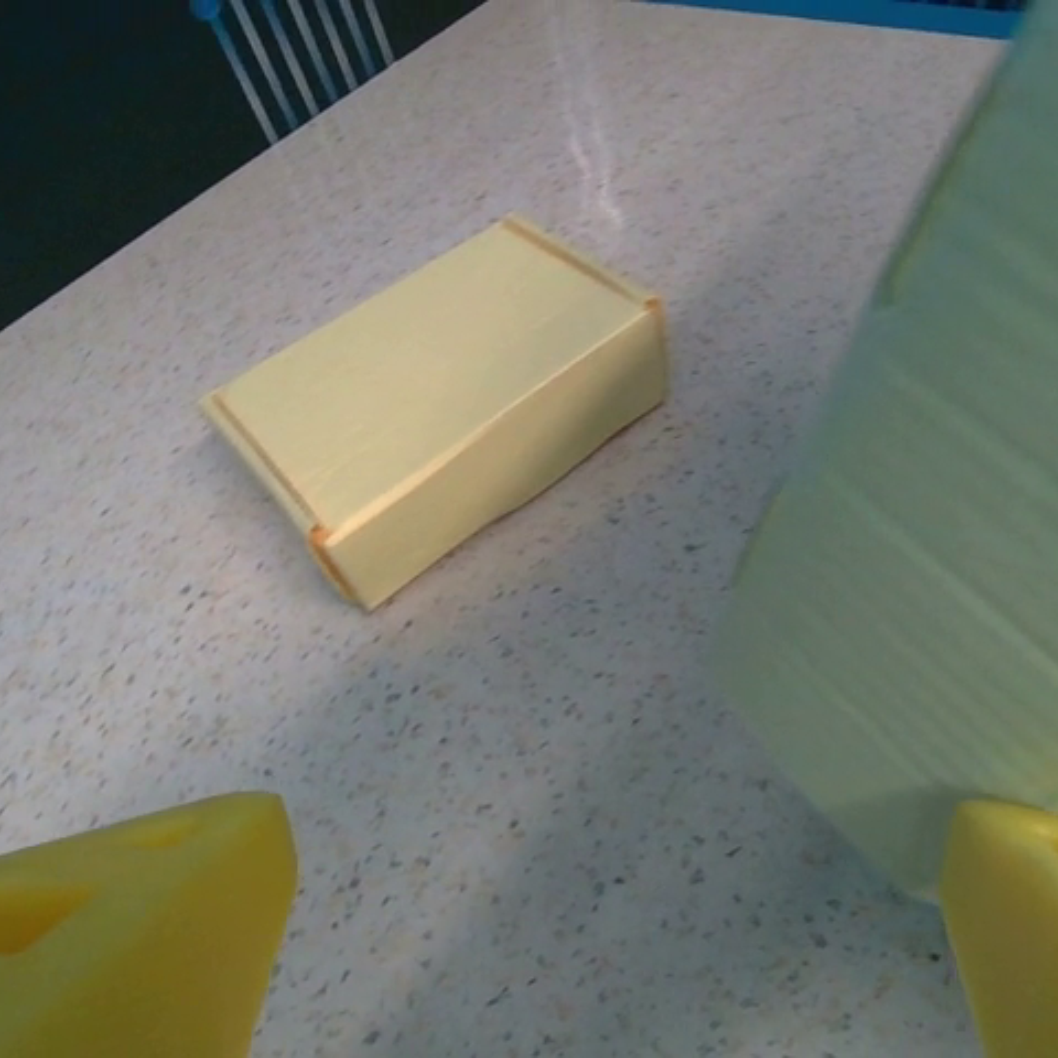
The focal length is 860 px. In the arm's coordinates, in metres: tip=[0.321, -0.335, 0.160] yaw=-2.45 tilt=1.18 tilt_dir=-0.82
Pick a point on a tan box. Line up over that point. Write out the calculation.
Tan box: at (455, 395)
Spot straight below the gripper: below the image
Offset right in the image ≈ -0.074 m
Offset up in the image ≈ 0.199 m
Image right, in the arm's axes = (cos(yaw), sin(yaw)) = (cos(-2.45), sin(-2.45)) = (-0.770, -0.638)
Image up, in the arm's axes = (-sin(yaw), cos(yaw)) = (0.638, -0.770)
Move = offset right · image right + offset up · image up = -0.074 · (-0.770, -0.638) + 0.199 · (0.638, -0.770) = (0.184, -0.106) m
Target = tip + move = (0.321, -0.335) + (0.184, -0.106) = (0.505, -0.441) m
Distance to move = √(0.184² + (-0.106)²) = 0.212 m
Lined up already (within 0.02 m)? 0.212 ≥ 0.02, so no
